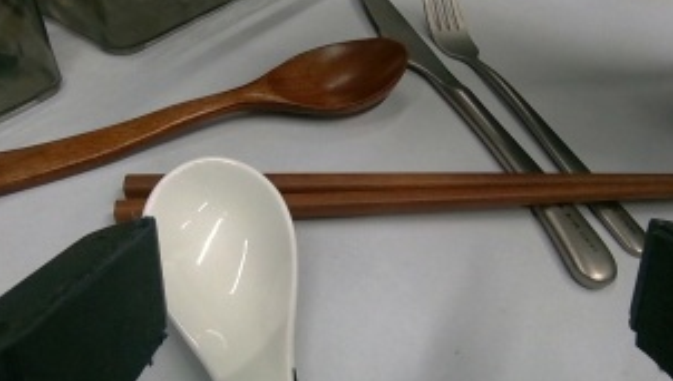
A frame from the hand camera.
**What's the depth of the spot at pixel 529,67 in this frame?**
Roughly 263mm

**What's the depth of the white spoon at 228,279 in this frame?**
Roughly 136mm

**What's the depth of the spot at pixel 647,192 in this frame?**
Roughly 187mm

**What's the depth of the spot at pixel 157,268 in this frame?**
Roughly 84mm

